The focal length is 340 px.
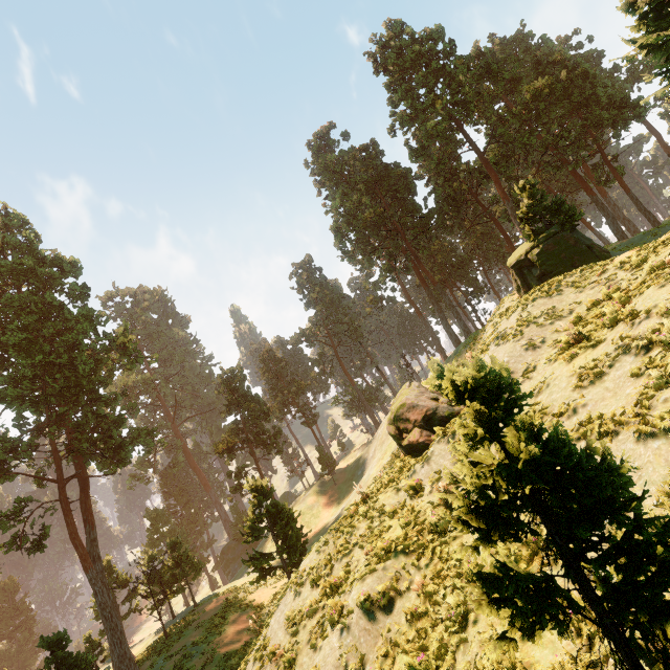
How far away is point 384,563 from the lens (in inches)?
362

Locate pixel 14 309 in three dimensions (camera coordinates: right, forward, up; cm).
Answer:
(-2607, 2722, 208)

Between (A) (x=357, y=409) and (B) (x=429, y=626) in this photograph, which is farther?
(A) (x=357, y=409)

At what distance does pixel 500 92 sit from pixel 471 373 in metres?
39.7

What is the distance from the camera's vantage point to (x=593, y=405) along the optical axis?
7879 millimetres

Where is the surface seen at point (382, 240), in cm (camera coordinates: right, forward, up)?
(658, 4628, 1309)

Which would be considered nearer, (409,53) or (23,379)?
(23,379)

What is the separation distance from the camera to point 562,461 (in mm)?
3086

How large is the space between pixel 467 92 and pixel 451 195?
15.9m

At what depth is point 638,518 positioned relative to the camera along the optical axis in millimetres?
2768

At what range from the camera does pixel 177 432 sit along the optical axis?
204 ft

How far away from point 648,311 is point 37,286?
40.0 metres

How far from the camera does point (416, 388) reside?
16359 millimetres

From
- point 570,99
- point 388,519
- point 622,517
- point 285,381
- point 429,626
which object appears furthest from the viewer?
point 285,381

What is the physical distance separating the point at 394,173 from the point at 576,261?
3031cm

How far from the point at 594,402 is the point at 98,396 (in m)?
34.1

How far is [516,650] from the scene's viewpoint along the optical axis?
2.50 metres

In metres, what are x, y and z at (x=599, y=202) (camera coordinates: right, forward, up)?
(27.10, 34.34, 13.58)

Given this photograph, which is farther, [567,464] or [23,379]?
[23,379]

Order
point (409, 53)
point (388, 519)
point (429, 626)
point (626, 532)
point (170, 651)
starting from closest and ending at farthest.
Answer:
point (626, 532), point (429, 626), point (388, 519), point (170, 651), point (409, 53)

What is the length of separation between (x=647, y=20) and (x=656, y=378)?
14.7 meters

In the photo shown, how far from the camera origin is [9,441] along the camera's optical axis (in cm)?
2642

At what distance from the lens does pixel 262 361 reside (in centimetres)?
5847
